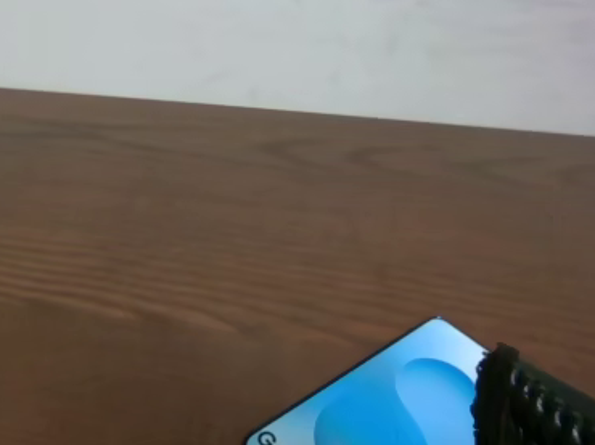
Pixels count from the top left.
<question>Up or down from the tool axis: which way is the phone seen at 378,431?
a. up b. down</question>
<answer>b. down</answer>
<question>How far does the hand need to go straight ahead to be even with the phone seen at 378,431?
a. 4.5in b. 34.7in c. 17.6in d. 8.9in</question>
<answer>a. 4.5in</answer>
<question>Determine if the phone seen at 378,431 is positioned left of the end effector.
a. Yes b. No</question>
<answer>b. No</answer>
